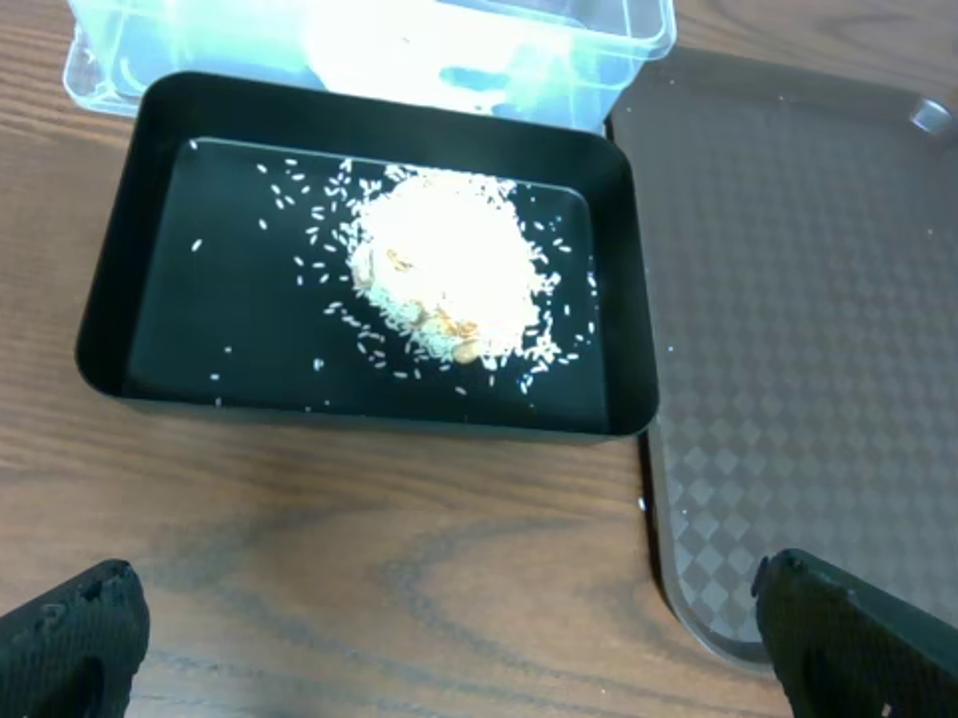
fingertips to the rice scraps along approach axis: 28.2 centimetres
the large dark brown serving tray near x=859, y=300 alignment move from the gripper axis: 27.0 centimetres right and 7.7 centimetres down
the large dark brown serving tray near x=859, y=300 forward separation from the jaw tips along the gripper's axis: 32.5 centimetres
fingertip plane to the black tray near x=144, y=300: 23.6 centimetres
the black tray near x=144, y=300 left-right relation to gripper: left
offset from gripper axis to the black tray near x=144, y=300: 15.2 centimetres left and 4.4 centimetres down
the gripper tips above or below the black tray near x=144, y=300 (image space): below
